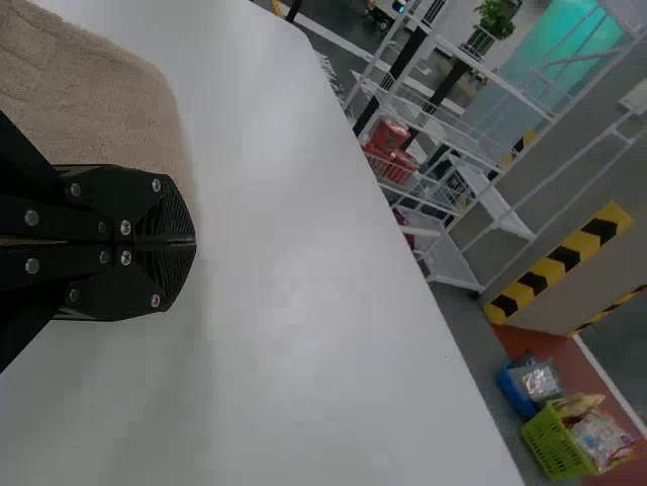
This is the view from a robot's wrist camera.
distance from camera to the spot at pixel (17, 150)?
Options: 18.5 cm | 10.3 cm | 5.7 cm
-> 10.3 cm
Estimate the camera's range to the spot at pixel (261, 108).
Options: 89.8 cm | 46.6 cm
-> 46.6 cm
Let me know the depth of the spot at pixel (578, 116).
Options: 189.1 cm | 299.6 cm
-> 189.1 cm
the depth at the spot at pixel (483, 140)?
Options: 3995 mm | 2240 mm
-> 2240 mm
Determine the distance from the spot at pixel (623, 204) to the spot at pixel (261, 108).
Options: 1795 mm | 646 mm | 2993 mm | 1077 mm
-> 1795 mm
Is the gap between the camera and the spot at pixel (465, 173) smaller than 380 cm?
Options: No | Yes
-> Yes
